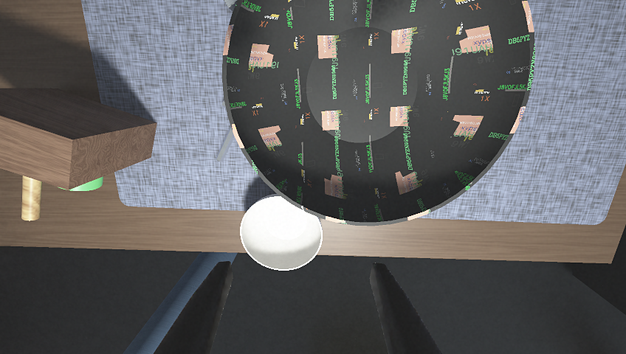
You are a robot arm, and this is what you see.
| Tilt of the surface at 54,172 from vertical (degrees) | 90 |
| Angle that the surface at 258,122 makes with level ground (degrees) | 58 |
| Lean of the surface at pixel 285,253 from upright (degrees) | 33 |
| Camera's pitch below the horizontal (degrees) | 72 |
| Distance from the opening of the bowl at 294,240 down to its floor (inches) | 1.5 |
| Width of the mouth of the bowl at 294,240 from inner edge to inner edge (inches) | 3.7 |
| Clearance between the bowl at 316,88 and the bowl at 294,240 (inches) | 1.0 |
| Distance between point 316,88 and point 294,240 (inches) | 7.7 |
